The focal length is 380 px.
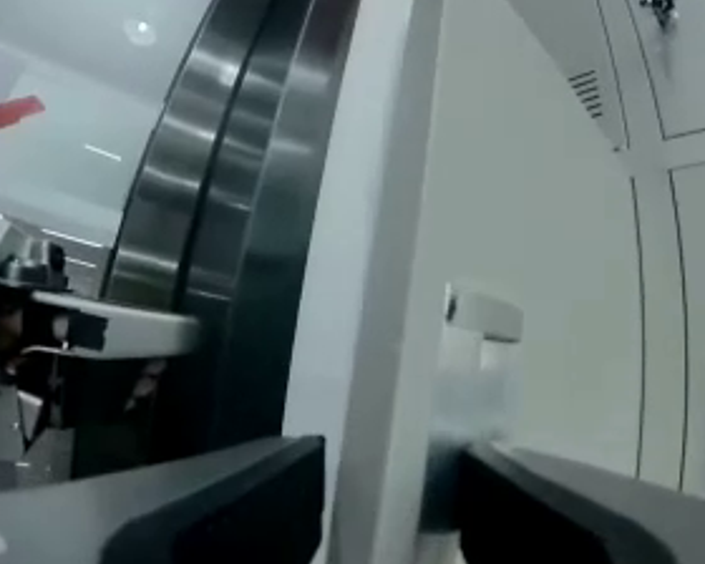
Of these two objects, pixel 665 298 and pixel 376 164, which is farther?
pixel 376 164

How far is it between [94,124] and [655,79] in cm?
67.8

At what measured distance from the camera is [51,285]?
0.225m

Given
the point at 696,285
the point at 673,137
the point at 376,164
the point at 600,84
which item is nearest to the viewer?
the point at 696,285

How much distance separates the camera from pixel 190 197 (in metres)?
0.546

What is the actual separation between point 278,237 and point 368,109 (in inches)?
9.84

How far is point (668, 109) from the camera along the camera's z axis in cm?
23.9

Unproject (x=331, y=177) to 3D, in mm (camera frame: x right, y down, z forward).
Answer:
(-28, -127, 455)

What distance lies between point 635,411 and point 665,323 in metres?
0.069

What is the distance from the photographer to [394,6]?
0.569 metres

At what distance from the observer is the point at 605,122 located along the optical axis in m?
0.285

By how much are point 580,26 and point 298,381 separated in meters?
0.498

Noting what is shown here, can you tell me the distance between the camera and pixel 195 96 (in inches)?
21.80

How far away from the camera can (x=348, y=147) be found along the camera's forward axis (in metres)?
0.477

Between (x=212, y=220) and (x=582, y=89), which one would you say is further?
(x=212, y=220)

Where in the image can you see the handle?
[482, 333]

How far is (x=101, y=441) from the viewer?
44.3 centimetres

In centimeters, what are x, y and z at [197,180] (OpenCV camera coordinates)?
(-23.8, -15.2, 55.5)
